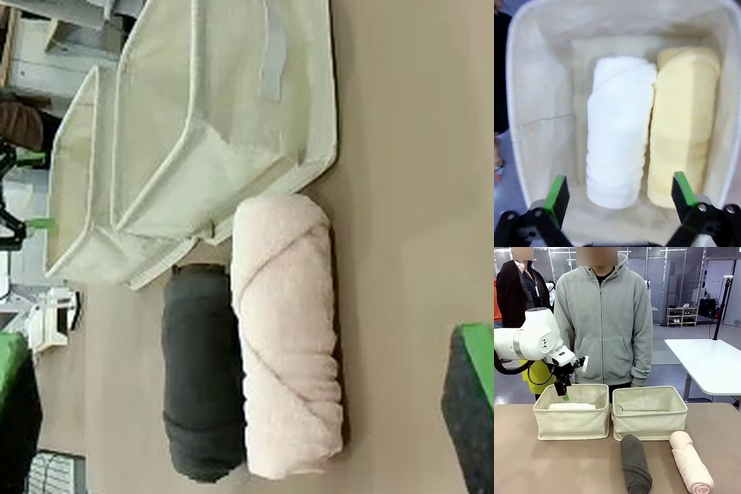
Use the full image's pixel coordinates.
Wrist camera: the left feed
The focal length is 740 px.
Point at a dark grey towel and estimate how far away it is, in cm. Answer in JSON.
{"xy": [199, 376], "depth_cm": 64.9}
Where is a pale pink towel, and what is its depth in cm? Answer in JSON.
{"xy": [290, 335], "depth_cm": 52.6}
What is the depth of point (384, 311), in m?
0.51
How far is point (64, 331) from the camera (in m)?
2.39
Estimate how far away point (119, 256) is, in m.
0.90
